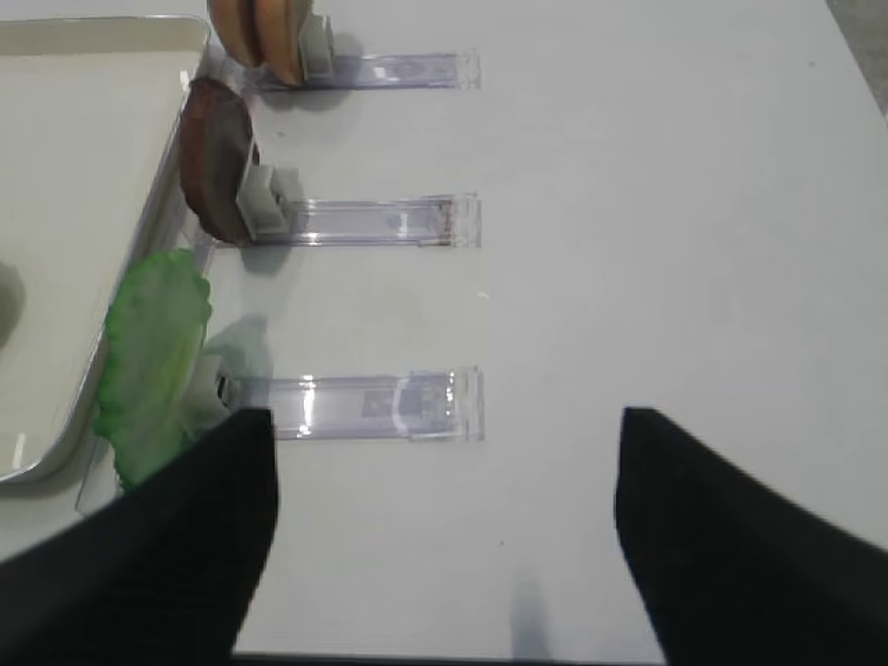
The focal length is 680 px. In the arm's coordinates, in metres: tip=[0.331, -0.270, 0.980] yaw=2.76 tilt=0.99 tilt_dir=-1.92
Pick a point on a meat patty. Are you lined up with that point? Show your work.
Meat patty: at (212, 158)
Where the gripper would land, going straight down: (470, 643)
Error right in the picture ~ -0.128 m
Error up in the picture ~ 0.219 m
Picture right, in the arm's axes = (cos(yaw), sin(yaw)) = (cos(2.76), sin(2.76)) = (-0.928, 0.372)
Picture up, in the arm's axes = (-sin(yaw), cos(yaw)) = (-0.372, -0.928)
Move = error right * picture right + error up * picture up = -0.128 * (-0.928, 0.372) + 0.219 * (-0.372, -0.928) = (0.037, -0.251) m
New position = tip + move = (0.331, -0.270) + (0.037, -0.251) = (0.368, -0.521) m
Distance to move = sqrt(0.037**2 + (-0.251)**2) = 0.254 m
Lined up (within 0.02 m)? 0.254 >= 0.02, so no
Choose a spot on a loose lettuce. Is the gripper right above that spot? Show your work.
Loose lettuce: at (150, 364)
Where the gripper would land, going straight down: (470, 643)
Error right in the picture ~ -0.132 m
Error up in the picture ~ 0.097 m
Picture right, in the arm's axes = (cos(yaw), sin(yaw)) = (cos(2.76), sin(2.76)) = (-0.928, 0.372)
Picture up, in the arm's axes = (-sin(yaw), cos(yaw)) = (-0.372, -0.928)
Move = error right * picture right + error up * picture up = -0.132 * (-0.928, 0.372) + 0.097 * (-0.372, -0.928) = (0.086, -0.139) m
New position = tip + move = (0.331, -0.270) + (0.086, -0.139) = (0.417, -0.409) m
Distance to move = sqrt(0.086**2 + (-0.139)**2) = 0.163 m
Lined up (within 0.02 m)? 0.163 >= 0.02, so no
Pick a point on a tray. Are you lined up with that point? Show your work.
Tray: at (83, 208)
Where the gripper would land, going straight down: (470, 643)
Error right in the picture ~ -0.242 m
Error up in the picture ~ 0.255 m
Picture right, in the arm's axes = (cos(yaw), sin(yaw)) = (cos(2.76), sin(2.76)) = (-0.928, 0.372)
Picture up, in the arm's axes = (-sin(yaw), cos(yaw)) = (-0.372, -0.928)
Move = error right * picture right + error up * picture up = -0.242 * (-0.928, 0.372) + 0.255 * (-0.372, -0.928) = (0.130, -0.327) m
New position = tip + move = (0.331, -0.270) + (0.130, -0.327) = (0.461, -0.597) m
Distance to move = sqrt(0.130**2 + (-0.327)**2) = 0.352 m
Lined up (within 0.02 m)? 0.352 >= 0.02, so no
